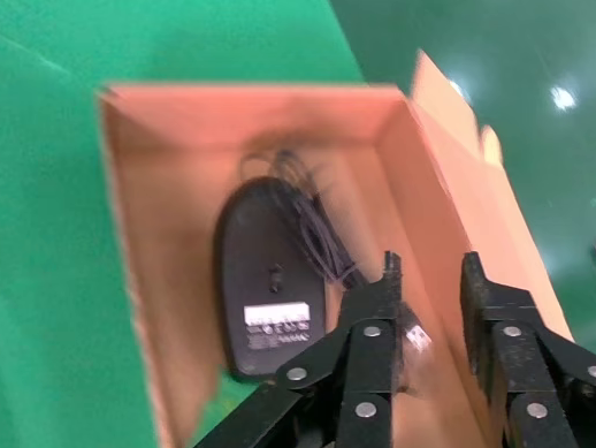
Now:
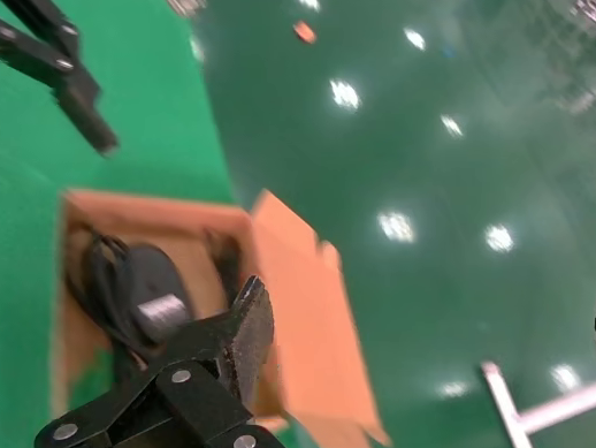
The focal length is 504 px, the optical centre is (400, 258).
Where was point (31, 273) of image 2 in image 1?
[80, 255]
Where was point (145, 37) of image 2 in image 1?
out of view
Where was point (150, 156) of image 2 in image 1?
[222, 18]
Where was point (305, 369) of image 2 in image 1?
hidden
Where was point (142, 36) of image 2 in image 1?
out of view
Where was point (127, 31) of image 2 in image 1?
out of view
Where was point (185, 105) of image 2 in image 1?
out of view
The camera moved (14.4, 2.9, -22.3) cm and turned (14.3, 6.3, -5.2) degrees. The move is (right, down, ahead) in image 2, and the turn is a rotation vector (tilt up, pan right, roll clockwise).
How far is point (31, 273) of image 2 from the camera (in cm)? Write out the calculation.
Same point in image 1: (80, 255)
Lens distortion: small
With the camera's turn undone = (80, 255) rotated by (-14.3, -6.3, 5.2) degrees = (-17, 353)
Shift in y = 353 - 273 = 80 px
Pixels from centre = 353 - 258 = 95 px
Depth = (focal length * move down - pixels from centre * move ahead) / shift = (504 * 2.9 - 95 * (-22.3)) / 80 = (1461.6 - (-2118.5)) / 80 = 3580.1 / 80 = 44.8 cm
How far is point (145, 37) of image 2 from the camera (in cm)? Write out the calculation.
Same point in image 1: out of view, so can't triangulate
Depth ≈ 70.7 cm
